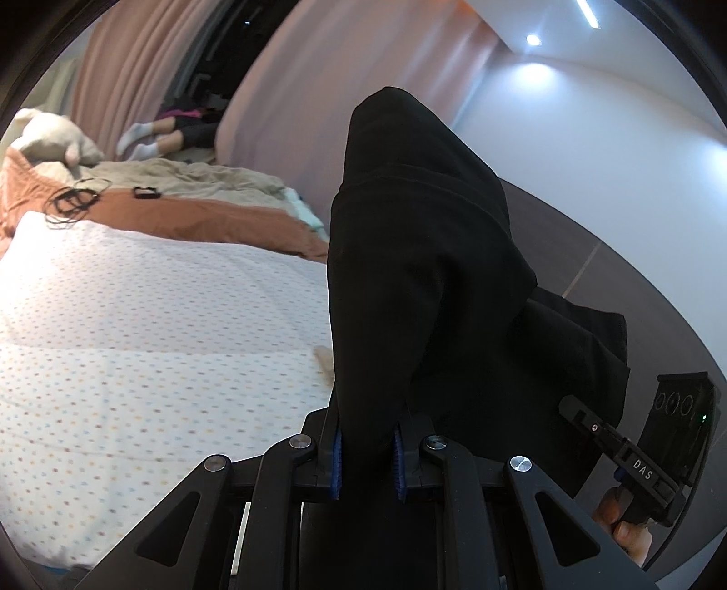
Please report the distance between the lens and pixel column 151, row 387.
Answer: 34.9 cm.
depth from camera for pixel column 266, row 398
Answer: 45.8 cm.
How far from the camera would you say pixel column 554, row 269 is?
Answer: 113.0 cm.
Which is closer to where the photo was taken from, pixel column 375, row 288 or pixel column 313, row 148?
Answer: Pixel column 375, row 288.
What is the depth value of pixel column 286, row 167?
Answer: 142.9 cm.
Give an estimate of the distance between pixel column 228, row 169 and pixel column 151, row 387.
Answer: 111.9 cm.
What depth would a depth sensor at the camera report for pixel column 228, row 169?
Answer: 107.7 cm.
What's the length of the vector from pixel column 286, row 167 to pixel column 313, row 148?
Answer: 19.6 cm.
